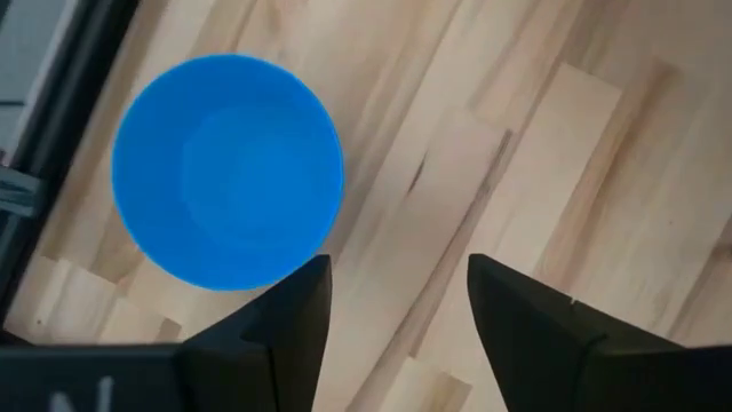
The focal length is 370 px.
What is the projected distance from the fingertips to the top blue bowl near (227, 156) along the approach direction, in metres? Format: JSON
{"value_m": 0.116}
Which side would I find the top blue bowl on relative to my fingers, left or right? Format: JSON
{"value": "left"}
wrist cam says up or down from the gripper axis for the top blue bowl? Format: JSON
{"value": "up"}
